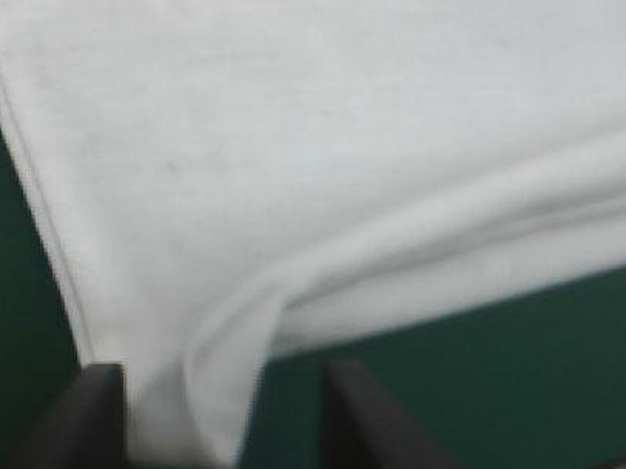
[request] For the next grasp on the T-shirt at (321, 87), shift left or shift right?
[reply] right
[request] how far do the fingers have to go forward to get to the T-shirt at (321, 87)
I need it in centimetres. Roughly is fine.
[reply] 6 cm
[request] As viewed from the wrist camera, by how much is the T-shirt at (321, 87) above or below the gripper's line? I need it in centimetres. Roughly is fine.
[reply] up: 4 cm
